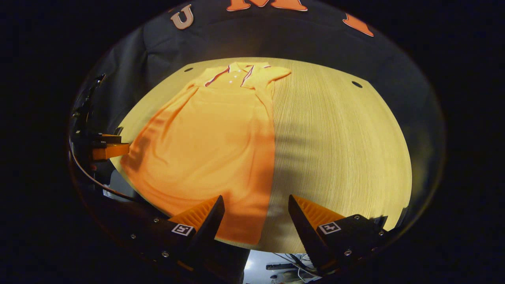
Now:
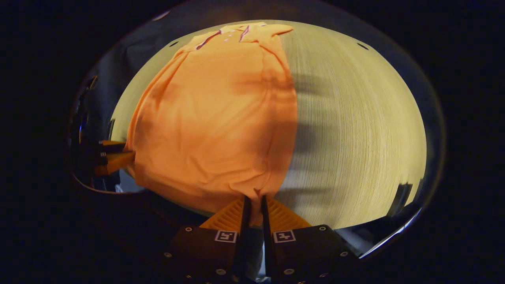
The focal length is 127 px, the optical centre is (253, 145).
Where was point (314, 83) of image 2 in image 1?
[289, 131]
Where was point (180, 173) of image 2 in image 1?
[171, 188]
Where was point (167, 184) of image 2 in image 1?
[158, 194]
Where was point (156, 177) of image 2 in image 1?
[151, 187]
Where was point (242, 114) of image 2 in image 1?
[225, 153]
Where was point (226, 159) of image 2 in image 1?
[207, 184]
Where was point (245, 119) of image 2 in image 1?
[227, 157]
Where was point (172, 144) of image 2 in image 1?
[170, 165]
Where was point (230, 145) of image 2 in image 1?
[212, 175]
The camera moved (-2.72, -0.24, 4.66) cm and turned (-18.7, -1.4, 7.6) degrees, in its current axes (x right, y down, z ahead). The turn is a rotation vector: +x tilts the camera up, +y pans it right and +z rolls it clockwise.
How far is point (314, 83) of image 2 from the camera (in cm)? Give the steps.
Same point in image 1: (289, 131)
Lens distortion: too large to triangulate
Depth ≈ 14.6 cm
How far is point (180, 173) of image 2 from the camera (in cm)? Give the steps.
Same point in image 1: (171, 188)
Lens distortion: too large to triangulate
Depth ≈ 14.5 cm
